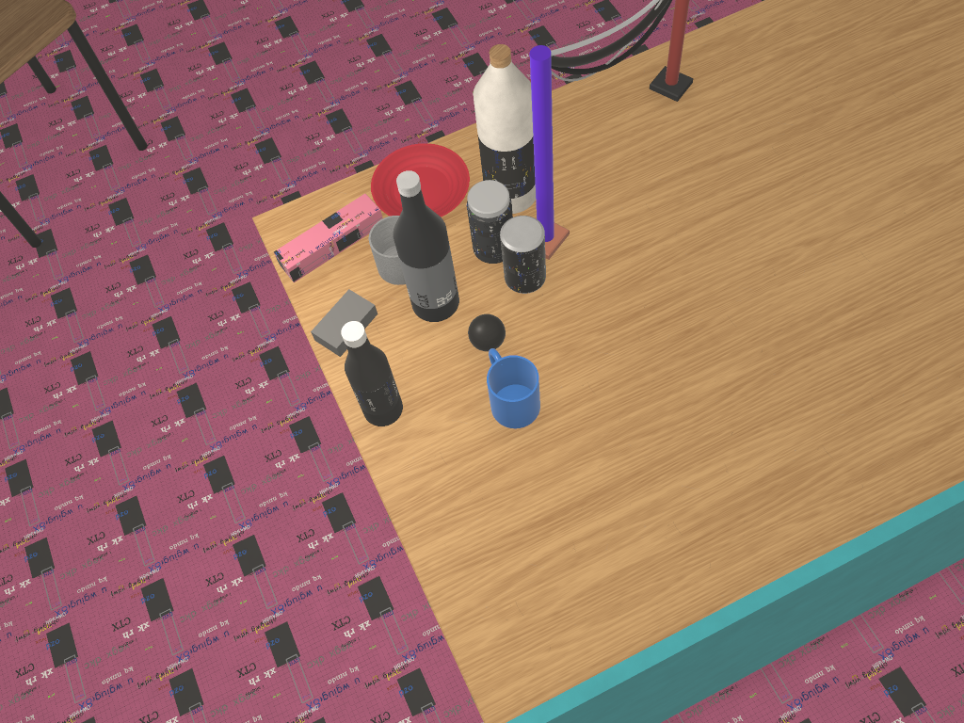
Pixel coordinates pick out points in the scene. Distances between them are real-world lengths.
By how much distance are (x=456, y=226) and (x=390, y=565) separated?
77.4 cm

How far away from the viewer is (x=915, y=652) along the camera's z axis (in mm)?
1811

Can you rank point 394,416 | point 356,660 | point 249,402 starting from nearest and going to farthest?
point 394,416, point 356,660, point 249,402

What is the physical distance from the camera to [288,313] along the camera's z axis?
2.28 meters

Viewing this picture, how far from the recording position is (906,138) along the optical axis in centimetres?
158.2

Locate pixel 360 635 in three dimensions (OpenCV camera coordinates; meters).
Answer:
(-0.244, 0.550, 1.907)

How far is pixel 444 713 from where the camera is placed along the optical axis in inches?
71.85

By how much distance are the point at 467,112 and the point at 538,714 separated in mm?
1816

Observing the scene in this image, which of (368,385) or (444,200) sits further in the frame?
(444,200)

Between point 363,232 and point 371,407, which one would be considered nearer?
point 371,407

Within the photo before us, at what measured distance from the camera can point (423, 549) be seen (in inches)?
51.73

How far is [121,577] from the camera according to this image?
2.00 m

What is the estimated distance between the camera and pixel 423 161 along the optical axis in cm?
162.8

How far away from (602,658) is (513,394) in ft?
1.30

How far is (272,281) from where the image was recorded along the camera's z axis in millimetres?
2328

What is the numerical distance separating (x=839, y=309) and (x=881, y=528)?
0.42 m

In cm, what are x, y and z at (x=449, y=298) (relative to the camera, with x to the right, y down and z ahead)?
(-4.9, -9.5, 144.7)
